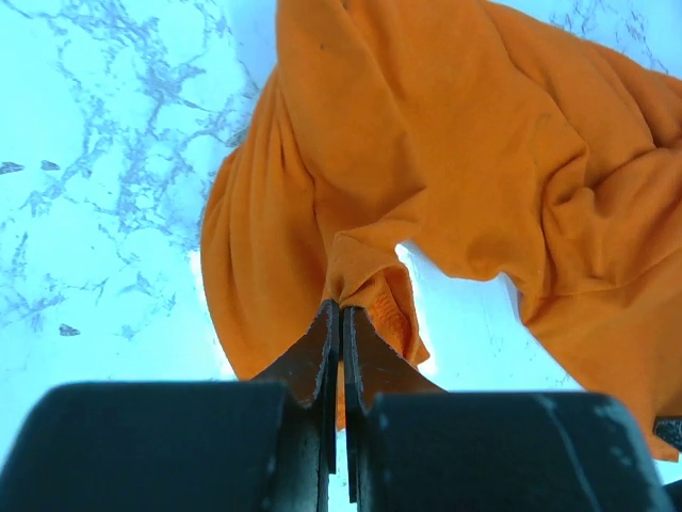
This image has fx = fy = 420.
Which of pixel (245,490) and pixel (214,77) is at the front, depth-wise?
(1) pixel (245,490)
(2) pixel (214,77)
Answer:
(1)
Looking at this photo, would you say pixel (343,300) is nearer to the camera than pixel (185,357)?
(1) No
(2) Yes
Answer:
(2)
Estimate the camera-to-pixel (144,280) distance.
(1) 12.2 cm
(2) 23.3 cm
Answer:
(2)
